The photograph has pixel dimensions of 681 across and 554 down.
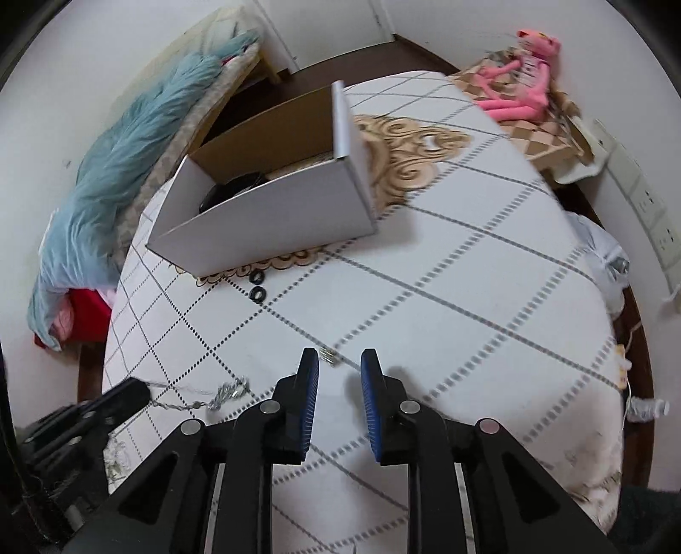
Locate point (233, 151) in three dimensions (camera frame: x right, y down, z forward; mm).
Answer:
(-109, -142, 230)

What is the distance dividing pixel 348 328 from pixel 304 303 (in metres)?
0.04

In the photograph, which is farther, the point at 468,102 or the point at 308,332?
the point at 468,102

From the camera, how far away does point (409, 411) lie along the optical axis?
75 millimetres

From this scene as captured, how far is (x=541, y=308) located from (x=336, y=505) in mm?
169

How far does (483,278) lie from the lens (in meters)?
0.14

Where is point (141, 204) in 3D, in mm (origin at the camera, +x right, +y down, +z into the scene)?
(-495, -215, 499)

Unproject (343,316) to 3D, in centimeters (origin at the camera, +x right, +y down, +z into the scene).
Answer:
(0.3, 1.7, 16.7)

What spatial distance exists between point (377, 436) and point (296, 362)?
0.335 feet

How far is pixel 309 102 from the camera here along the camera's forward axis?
18.8cm

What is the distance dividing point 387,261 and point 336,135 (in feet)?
0.28

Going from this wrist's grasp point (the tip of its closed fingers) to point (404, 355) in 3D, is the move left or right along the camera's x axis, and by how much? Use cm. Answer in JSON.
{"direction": "right", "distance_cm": 3.6}

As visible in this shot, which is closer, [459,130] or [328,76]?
[459,130]

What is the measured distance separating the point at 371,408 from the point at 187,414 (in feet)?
0.60

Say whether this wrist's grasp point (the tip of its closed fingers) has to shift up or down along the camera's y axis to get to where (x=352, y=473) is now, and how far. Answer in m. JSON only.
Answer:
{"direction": "down", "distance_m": 0.070}

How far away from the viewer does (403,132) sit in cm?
21.8

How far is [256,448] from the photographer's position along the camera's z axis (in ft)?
0.20

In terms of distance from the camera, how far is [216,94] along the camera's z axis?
2.642 ft

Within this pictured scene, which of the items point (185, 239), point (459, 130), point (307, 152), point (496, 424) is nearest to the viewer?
point (496, 424)

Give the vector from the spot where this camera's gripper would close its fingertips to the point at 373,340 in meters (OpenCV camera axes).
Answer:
(0.020, -0.006, 0.024)

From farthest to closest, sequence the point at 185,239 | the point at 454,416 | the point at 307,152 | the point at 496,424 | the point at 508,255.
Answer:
the point at 307,152 > the point at 185,239 > the point at 508,255 > the point at 454,416 > the point at 496,424

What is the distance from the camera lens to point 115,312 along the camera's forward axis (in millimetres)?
303

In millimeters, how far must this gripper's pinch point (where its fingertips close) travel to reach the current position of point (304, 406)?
48

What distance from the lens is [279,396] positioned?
0.289 feet

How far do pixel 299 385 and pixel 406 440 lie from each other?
0.146ft

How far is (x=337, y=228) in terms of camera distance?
6.93 inches

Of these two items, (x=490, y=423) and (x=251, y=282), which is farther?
(x=251, y=282)
